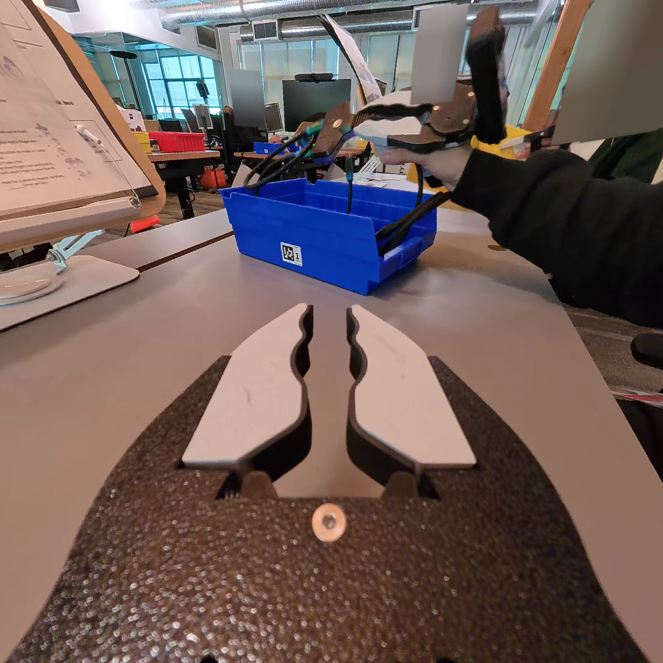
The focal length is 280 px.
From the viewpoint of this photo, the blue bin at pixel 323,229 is 0.357 m away.
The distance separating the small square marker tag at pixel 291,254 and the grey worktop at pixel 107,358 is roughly 0.260 m.
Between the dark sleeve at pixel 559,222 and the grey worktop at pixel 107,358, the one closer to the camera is the grey worktop.
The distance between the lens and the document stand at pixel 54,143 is 0.296 m.
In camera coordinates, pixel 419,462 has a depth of 0.062 m.
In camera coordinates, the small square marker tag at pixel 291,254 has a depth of 0.419 m.
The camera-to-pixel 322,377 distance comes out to 0.251 m.
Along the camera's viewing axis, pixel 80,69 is 0.336 m out.
